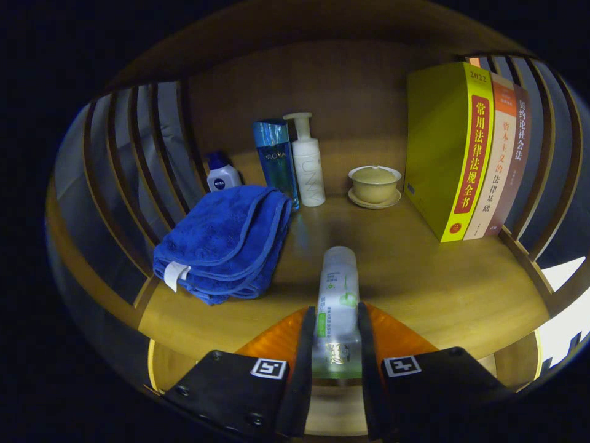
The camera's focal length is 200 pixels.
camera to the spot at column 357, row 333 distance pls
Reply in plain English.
From the lens, the spot at column 357, row 333 is about 10.2 cm away.
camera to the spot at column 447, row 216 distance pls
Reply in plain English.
From the lens, the spot at column 447, row 216 is about 21.4 cm away.
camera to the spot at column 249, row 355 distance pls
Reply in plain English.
From the lens, the spot at column 249, row 355 is about 7.8 cm away.
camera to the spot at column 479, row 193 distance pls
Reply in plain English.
From the lens, the spot at column 479, row 193 is about 17.0 cm away.
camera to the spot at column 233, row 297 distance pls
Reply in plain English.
From the lens, the spot at column 233, row 297 is about 24.3 cm away.
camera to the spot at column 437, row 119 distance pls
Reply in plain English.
From the lens, the spot at column 437, row 119 is about 18.4 cm away.
